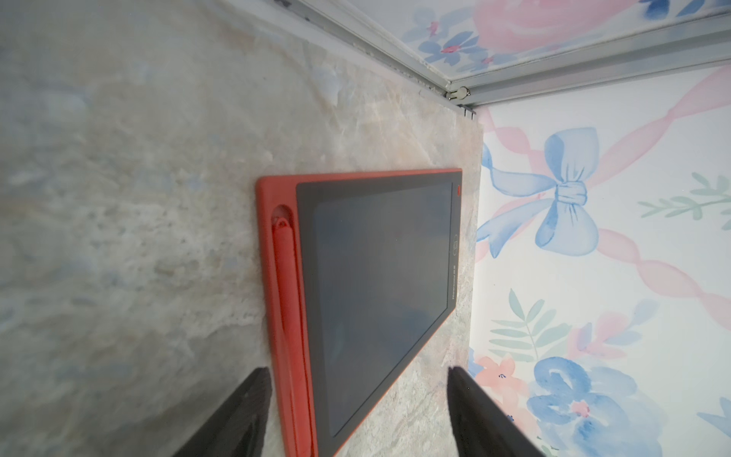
> where's the red tablet at pixel column 359, row 235 from the tool tip, lateral vertical and depth
In inches, please. Just the number. Use signs: + is right and up and forward.
+0.0, +0.9, +2.5
